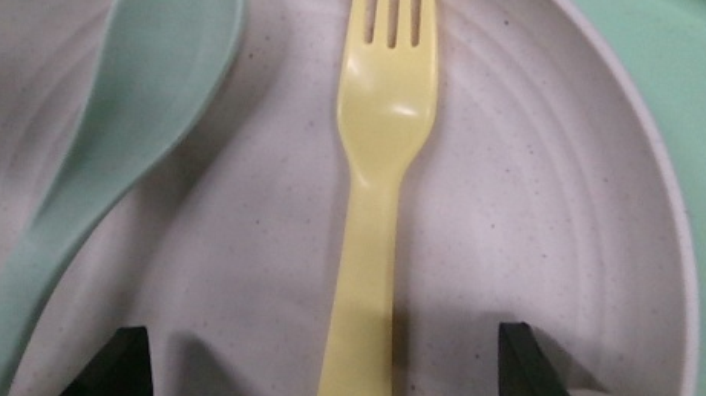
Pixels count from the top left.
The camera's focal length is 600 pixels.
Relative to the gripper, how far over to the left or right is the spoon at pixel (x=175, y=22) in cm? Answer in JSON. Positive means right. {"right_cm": -3.7}
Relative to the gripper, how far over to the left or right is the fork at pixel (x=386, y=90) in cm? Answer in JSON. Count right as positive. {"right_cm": 1.6}
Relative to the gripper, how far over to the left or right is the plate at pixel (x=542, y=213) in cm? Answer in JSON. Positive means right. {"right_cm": 5.7}
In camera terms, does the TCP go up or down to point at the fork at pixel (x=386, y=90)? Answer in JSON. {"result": "up"}
